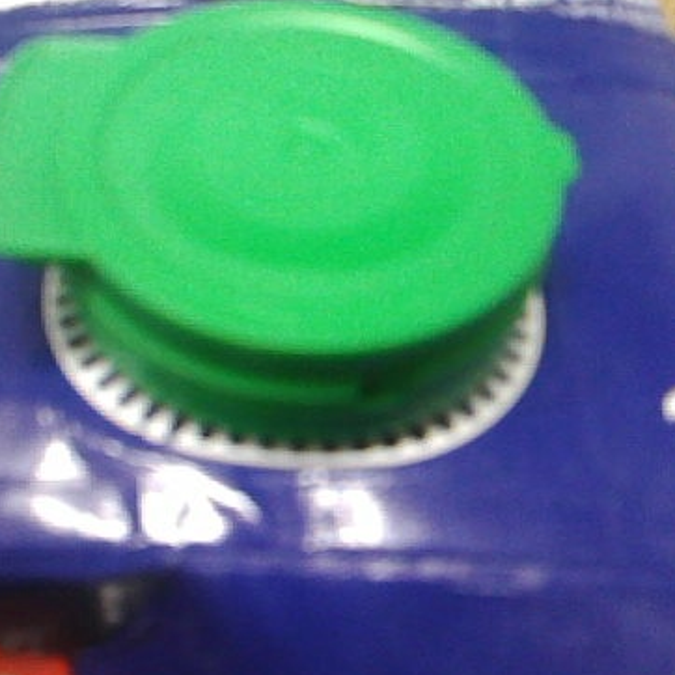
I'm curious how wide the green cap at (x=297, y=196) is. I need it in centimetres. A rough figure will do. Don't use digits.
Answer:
four centimetres
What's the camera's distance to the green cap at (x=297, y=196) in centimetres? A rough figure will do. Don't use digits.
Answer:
six centimetres
